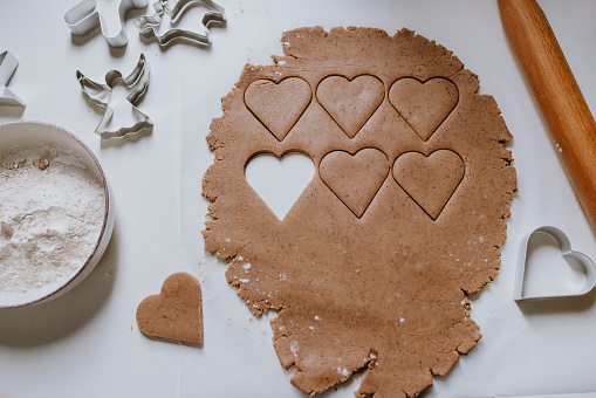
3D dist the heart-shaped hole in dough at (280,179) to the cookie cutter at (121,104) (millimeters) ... 148
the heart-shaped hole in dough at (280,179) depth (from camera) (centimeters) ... 58.2
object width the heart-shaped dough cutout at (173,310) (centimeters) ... 5.5
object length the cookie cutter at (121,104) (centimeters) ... 7.2
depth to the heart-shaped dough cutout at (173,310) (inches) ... 21.8
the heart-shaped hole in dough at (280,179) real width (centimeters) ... 5.4
